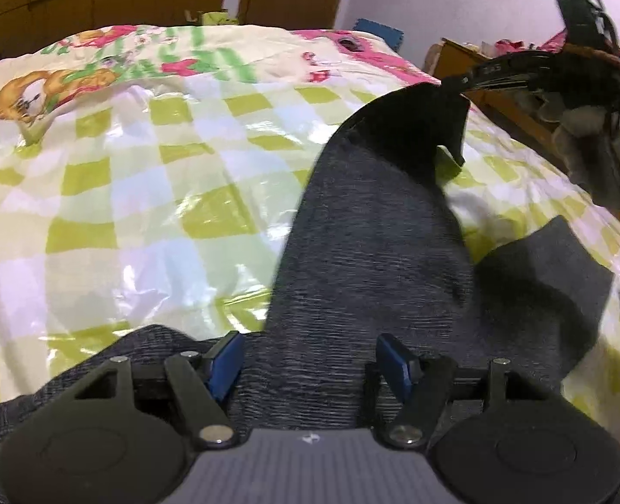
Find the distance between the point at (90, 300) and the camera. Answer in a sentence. It's roughly 15.9 centimetres from the lens.
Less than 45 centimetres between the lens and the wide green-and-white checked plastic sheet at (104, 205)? Yes.
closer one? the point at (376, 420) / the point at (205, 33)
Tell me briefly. Should be the point at (376, 420).
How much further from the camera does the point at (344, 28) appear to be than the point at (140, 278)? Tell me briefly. 220.1 centimetres more distance.
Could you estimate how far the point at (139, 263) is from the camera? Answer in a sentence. I'd estimate 18.9 centimetres.
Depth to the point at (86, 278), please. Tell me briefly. 16.6 centimetres from the camera.
